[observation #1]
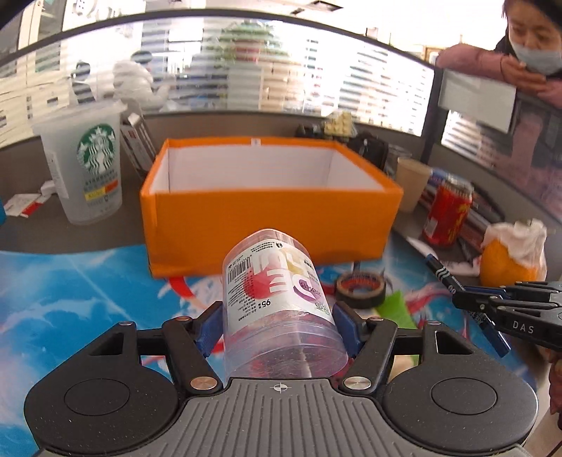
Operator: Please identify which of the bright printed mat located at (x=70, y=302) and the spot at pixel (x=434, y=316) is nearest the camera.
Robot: the bright printed mat located at (x=70, y=302)
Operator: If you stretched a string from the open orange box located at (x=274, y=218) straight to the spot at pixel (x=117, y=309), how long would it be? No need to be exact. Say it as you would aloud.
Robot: seven inches
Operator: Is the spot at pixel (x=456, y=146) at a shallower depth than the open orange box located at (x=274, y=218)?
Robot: no
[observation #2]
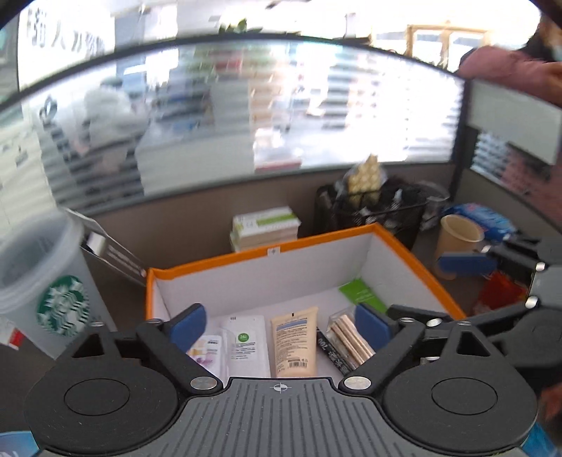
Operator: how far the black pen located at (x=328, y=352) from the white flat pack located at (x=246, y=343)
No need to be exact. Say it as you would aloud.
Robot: four inches
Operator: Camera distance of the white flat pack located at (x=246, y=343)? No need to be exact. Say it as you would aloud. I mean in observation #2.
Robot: eleven inches
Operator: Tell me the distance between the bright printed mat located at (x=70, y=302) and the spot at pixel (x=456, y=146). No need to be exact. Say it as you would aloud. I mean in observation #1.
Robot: thirty-three inches
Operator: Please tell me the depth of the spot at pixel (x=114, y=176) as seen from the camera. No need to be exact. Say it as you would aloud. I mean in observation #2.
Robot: twelve inches
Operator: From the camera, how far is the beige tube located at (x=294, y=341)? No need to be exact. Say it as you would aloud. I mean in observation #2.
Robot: eleven inches
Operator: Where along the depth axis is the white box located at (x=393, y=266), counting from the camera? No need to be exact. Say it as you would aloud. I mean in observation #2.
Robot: twelve inches
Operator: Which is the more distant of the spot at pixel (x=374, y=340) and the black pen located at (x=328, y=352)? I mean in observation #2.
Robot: the black pen located at (x=328, y=352)
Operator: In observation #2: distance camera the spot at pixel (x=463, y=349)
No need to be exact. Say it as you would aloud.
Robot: three inches
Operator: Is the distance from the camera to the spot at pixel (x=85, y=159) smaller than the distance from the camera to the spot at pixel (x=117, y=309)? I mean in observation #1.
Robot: no
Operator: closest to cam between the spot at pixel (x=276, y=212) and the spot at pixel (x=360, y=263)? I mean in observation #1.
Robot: the spot at pixel (x=276, y=212)
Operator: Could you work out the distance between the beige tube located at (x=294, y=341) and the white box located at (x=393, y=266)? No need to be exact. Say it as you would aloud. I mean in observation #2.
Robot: six inches
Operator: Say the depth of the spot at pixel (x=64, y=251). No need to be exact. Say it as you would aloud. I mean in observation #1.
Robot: eleven inches
